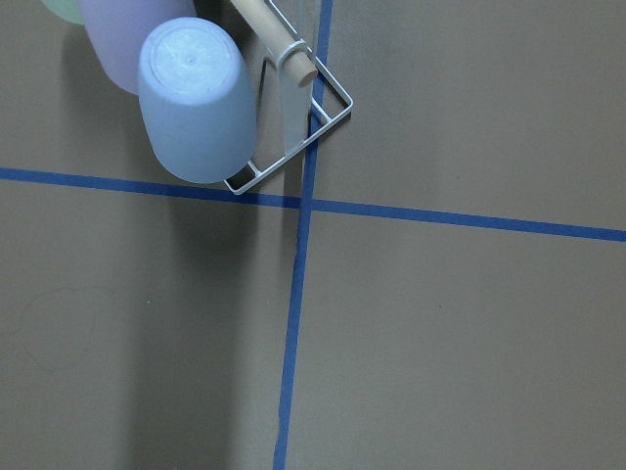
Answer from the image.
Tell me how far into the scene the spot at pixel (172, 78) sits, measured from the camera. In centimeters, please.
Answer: 23.8
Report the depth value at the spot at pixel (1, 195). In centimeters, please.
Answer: 38.9
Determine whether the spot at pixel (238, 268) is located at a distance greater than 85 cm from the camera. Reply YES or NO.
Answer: NO
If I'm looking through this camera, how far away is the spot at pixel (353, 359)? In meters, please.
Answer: 0.389
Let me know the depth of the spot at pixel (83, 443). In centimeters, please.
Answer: 37.4
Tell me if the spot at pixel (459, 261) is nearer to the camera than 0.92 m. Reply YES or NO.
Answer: YES
